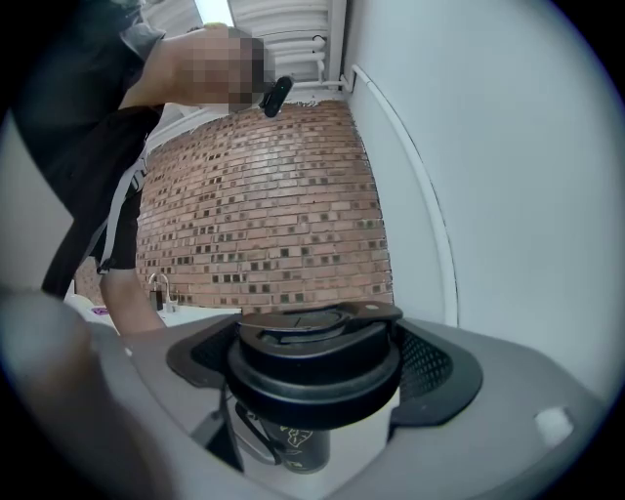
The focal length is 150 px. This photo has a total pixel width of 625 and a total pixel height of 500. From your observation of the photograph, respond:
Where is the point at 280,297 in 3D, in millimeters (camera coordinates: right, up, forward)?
(-186, -267, 725)

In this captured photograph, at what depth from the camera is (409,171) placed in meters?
0.492

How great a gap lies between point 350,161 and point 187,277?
1.267 m

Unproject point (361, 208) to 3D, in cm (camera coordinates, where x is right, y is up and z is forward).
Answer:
(25.4, 21.0, 80.7)

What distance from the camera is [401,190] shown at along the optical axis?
574mm

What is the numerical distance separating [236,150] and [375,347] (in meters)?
1.266

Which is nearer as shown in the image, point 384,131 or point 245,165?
point 384,131

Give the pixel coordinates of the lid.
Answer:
(313, 383)

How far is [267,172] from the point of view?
2.791 ft

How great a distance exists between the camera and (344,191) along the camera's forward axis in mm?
824

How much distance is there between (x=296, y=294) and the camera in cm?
72.8

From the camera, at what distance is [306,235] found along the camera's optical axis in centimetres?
77.9

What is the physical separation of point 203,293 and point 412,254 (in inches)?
43.38

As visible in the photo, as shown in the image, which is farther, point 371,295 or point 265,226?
point 265,226

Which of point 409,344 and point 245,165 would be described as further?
point 245,165

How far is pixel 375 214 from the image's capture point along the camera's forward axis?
0.801m

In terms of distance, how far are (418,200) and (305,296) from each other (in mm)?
659

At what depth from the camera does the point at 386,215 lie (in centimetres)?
75.2
